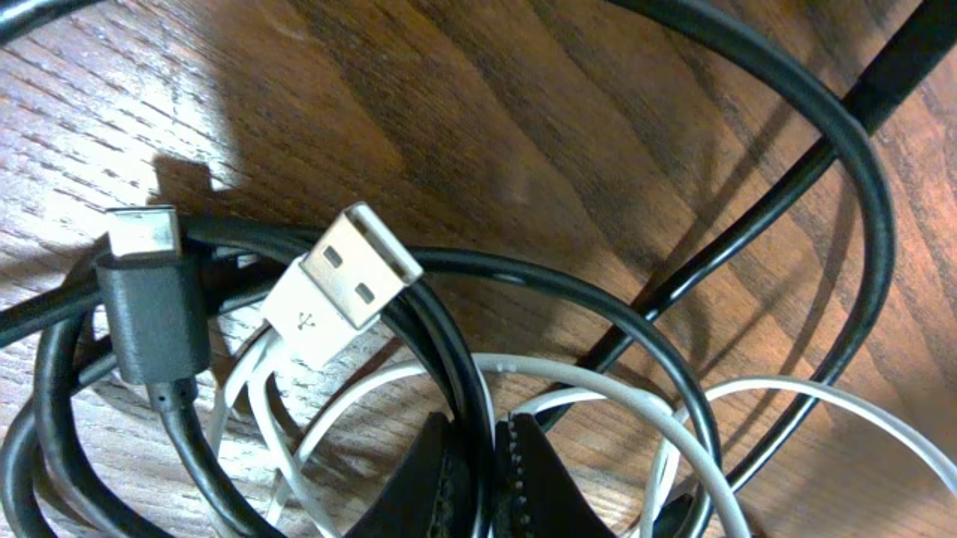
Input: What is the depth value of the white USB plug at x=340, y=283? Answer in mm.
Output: approx. 68 mm
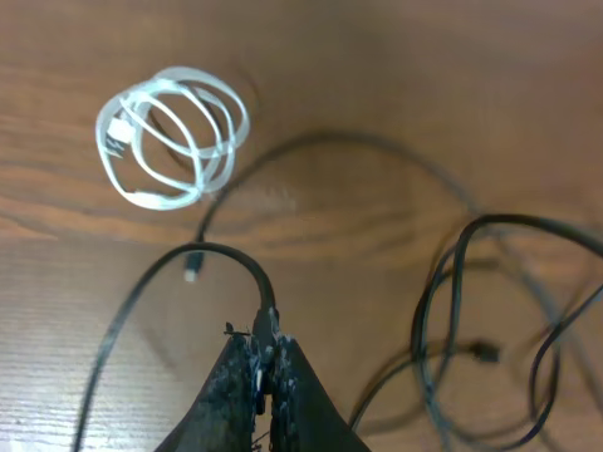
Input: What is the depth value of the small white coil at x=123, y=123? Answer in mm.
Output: approx. 318 mm
